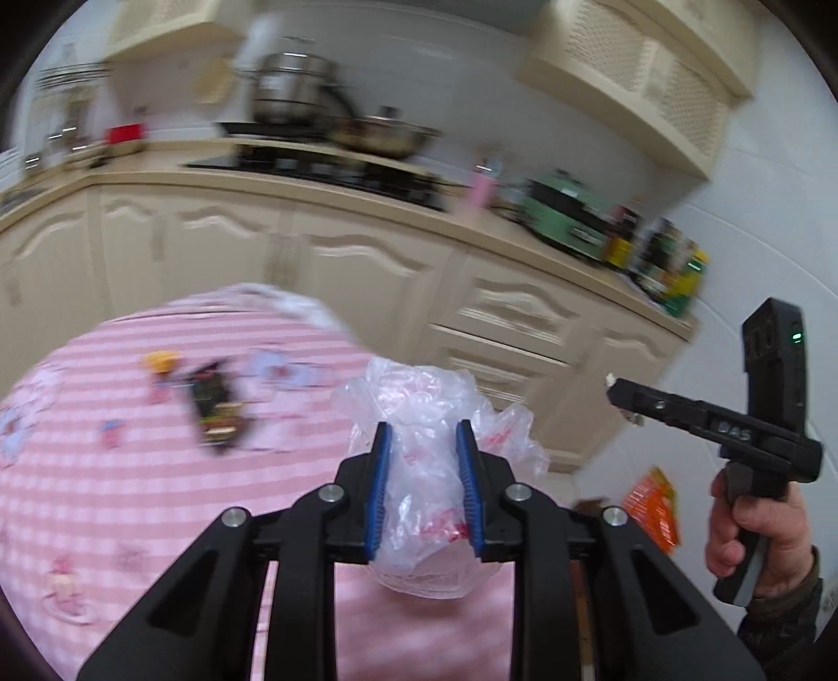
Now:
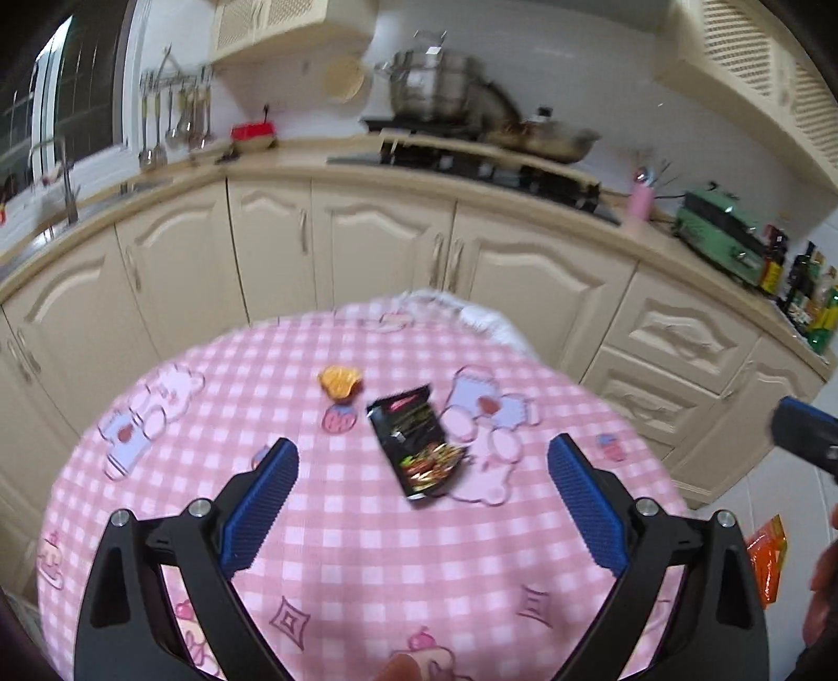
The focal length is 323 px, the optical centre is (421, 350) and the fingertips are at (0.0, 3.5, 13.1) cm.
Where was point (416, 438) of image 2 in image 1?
[216, 401]
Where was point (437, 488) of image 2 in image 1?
[232, 440]
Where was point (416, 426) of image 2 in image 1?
[216, 390]
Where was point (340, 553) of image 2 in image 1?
[160, 498]
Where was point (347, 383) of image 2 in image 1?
[169, 362]
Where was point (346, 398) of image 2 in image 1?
[168, 375]
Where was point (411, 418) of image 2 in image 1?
[215, 385]
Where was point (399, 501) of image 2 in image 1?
[203, 452]
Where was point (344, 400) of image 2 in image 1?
[166, 376]
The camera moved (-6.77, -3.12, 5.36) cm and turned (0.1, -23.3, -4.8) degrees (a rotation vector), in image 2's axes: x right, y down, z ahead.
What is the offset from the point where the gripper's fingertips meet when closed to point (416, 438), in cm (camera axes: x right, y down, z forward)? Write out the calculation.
Match in image 1: (216, 401)
Lens distortion: noticeable, but triangulation still works here
Without the rotation = (216, 401) rotated by (-0.1, 23.3, 4.8) degrees = (366, 384)
Parallax in y = 384 − 438 = -54 px
Pixels from centre = 384 − 350 = 34 px
Depth = (focal length × move down − pixels from centre × move ahead) / parallax = (323 × (-3.12) − 34 × 5.36) / (-54) = (-1007.76 − 182.24) / (-54) = -1190 / (-54) = 22.0 cm
Right of the camera = (x − centre x) × depth / focal length = (416 − 421) × 22.0 / 323 = -0.3 cm
Down from the camera = (y − centre y) × depth / focal length = (438 − 350) × 22.0 / 323 = 6.0 cm
From the fingertips = (right, down, depth) − fingertips = (-0.3, 6.0, 22.0) − (0.0, 3.5, 13.1) = (-0.3, 2.5, 8.9) cm
Would the fingertips close on that exact spot? no
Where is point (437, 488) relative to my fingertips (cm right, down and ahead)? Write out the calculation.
Match in image 1: (232, 440)
Lens distortion: noticeable, but triangulation still works here
Without the rotation = (232, 440) rotated by (-0.1, 23.3, 4.8) degrees = (375, 420)
Parallax in y = 420 − 488 = -68 px
Pixels from centre = 420 − 350 = 70 px
Depth = (focal length × move down − pixels from centre × move ahead) / parallax = (323 × (-3.12) − 70 × 5.36) / (-68) = (-1007.76 − 375.2) / (-68) = -1382.96 / (-68) = 20.3 cm
Right of the camera ≈ 1.0 cm
Down from the camera ≈ 9.3 cm
From the fingertips = (right, down, depth) − fingertips = (1.0, 9.3, 20.3) − (0.0, 3.5, 13.1) = (1.0, 5.8, 7.2) cm
Would the fingertips close on that exact spot? no
